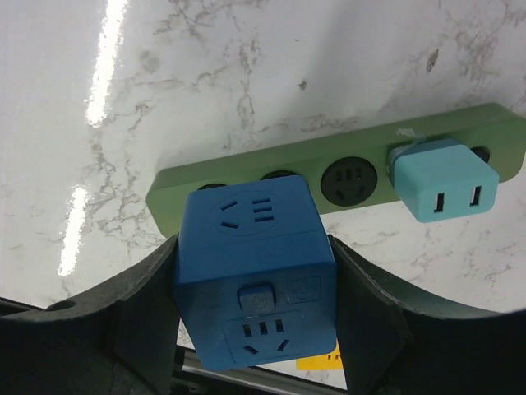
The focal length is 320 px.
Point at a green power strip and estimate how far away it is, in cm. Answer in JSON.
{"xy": [490, 127], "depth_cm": 19.1}
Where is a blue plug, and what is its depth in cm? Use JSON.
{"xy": [440, 180], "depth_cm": 16.0}
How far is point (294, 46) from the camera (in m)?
0.193
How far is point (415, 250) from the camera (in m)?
0.284
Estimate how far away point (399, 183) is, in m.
0.185
